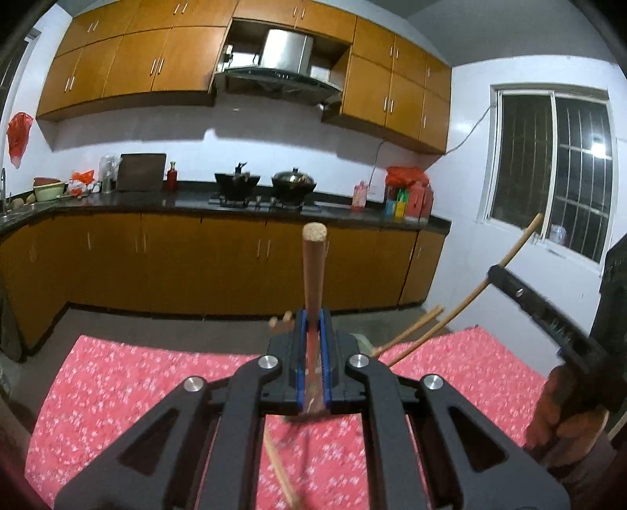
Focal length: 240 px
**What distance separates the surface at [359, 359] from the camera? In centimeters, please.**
approx. 7.7 cm

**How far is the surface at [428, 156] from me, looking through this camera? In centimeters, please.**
approx. 208.0 cm

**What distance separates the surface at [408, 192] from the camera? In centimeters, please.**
approx. 198.3 cm

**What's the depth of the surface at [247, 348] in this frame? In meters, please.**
approx. 1.327 m

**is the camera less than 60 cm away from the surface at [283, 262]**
no

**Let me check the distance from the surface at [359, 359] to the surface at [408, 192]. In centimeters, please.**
approx. 216.8 cm

